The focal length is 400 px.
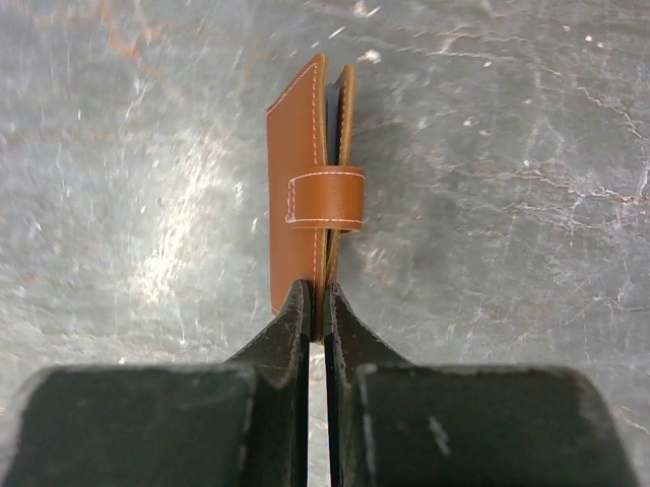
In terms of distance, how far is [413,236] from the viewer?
0.230 meters

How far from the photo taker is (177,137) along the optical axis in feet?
0.729

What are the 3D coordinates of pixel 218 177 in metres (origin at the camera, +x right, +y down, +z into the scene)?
(-0.059, -0.039, 0.225)

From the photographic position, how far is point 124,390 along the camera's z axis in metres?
0.033

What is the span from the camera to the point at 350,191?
13.6 centimetres

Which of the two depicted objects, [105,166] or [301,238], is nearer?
[301,238]

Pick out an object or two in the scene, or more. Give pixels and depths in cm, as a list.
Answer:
- grey bench [508,204]: 22.8 cm

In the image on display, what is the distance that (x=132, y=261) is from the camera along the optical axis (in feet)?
0.763

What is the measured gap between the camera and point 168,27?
214 millimetres

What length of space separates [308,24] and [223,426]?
226 millimetres

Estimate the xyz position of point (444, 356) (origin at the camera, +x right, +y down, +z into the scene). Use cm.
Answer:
(7.4, 6.8, 24.1)

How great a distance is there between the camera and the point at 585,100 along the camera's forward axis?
21.9 cm

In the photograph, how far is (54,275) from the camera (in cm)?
23.4

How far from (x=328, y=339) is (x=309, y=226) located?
2.02 inches

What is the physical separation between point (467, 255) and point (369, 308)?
66 mm

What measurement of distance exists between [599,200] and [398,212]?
11.7 centimetres

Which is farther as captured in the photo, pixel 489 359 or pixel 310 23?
pixel 489 359

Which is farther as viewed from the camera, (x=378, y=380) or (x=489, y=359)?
(x=489, y=359)
